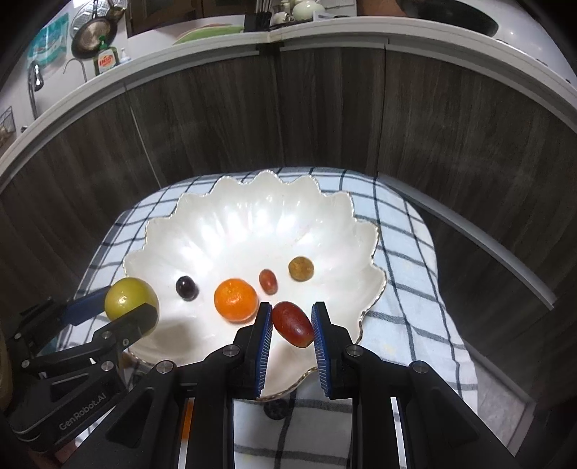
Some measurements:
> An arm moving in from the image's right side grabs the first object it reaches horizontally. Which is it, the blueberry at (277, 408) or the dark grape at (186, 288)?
the blueberry
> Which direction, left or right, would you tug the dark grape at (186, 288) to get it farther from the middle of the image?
left
